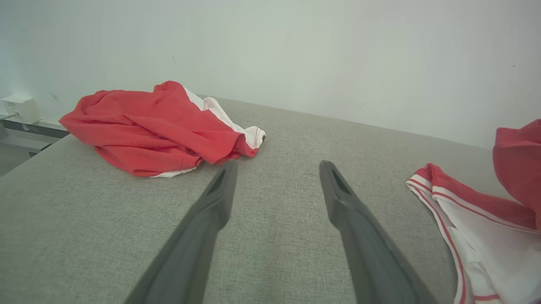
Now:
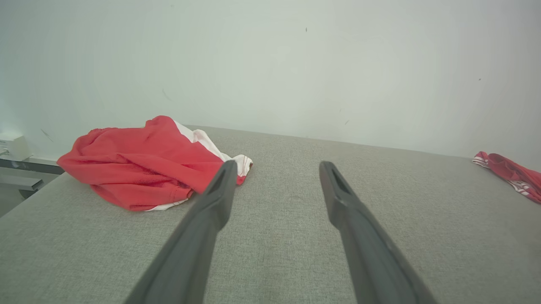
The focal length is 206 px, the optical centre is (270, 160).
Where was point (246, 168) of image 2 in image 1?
[258, 140]
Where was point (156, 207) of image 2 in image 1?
[162, 174]
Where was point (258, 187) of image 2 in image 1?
[271, 161]
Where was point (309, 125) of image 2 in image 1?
[325, 103]
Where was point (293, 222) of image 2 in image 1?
[308, 201]
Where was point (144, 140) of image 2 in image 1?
[152, 105]
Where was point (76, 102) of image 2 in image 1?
[83, 65]
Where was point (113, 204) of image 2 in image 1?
[117, 168]
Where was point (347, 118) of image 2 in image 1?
[366, 98]
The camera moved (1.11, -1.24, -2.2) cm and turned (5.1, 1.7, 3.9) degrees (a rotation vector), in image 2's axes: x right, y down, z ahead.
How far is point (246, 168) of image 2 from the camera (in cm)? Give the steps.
Same point in image 1: (258, 140)
Lens distortion: small
Without the rotation = (258, 140) rotated by (-5.1, -1.7, -3.9) degrees = (251, 159)
Shift in y = 159 - 168 = -9 px, too small to triangulate
Depth ≈ 31.7 cm
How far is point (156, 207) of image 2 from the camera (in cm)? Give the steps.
Same point in image 1: (162, 174)
Lens distortion: small
Without the rotation = (162, 174) rotated by (-5.1, -1.7, -3.9) degrees = (155, 201)
Shift in y = 201 - 207 = -6 px, too small to triangulate
Depth ≈ 24.7 cm
